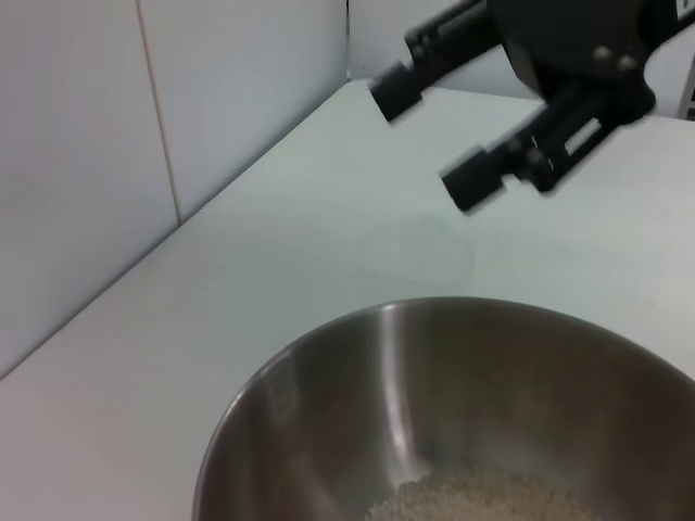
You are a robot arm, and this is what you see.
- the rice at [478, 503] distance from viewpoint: 13.4in
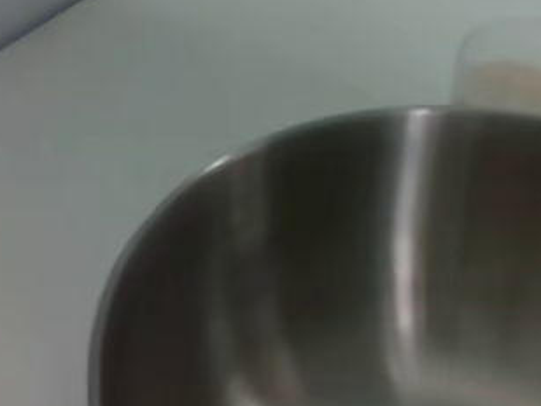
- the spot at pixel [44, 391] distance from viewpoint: 14.3in
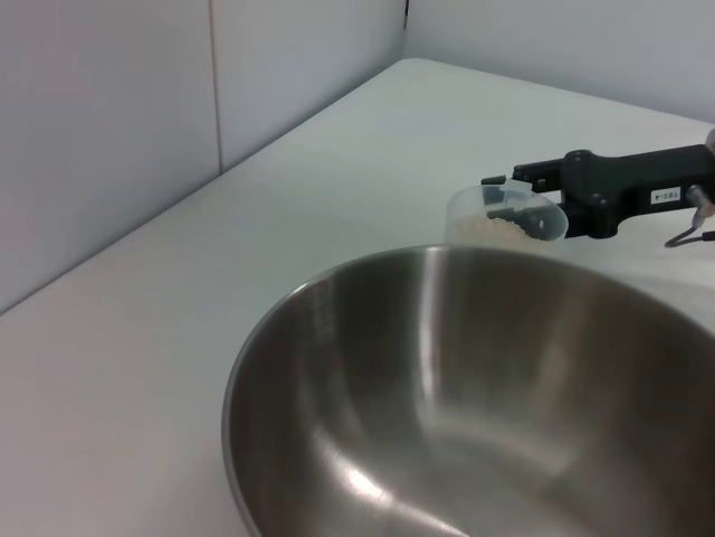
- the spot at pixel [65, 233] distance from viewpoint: 17.6in
